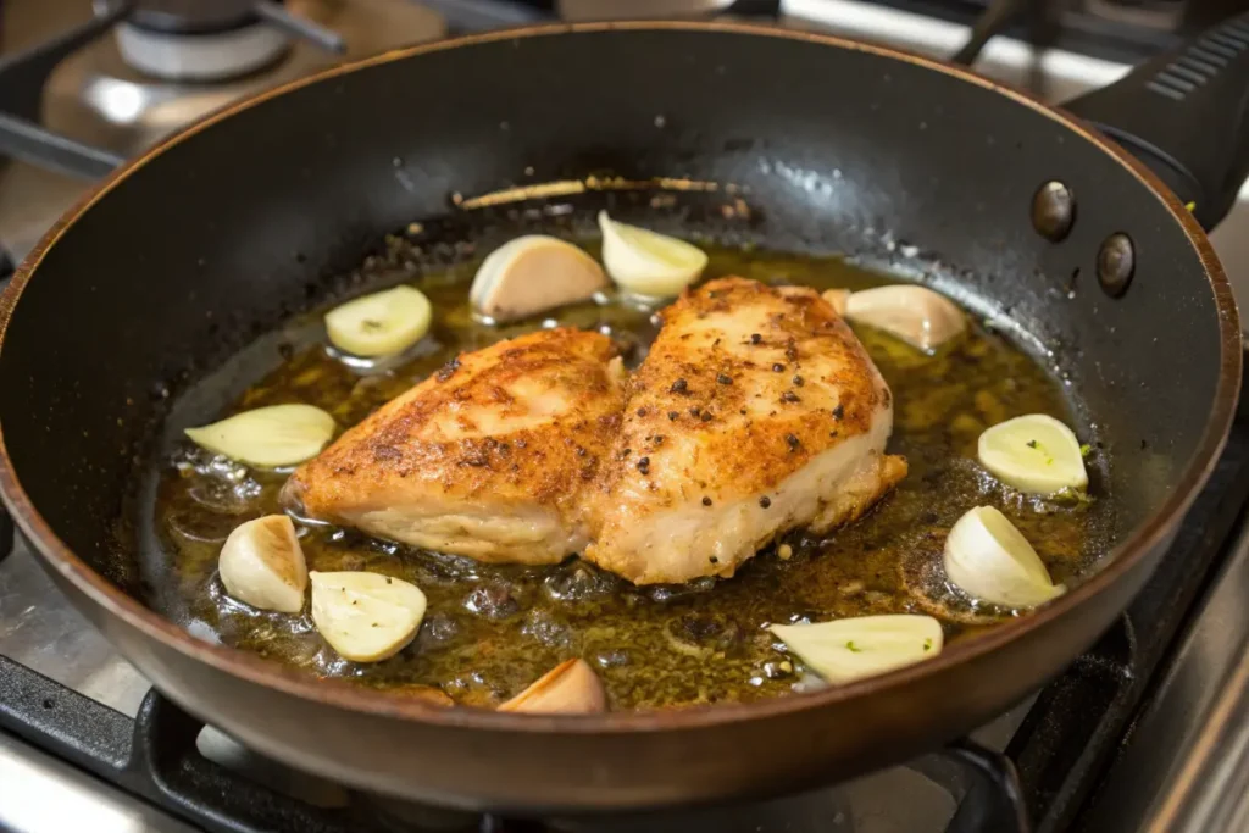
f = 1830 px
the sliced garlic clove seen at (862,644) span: 3.3 cm
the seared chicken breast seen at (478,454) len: 8.0 cm
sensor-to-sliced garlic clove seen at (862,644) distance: 39.5 cm
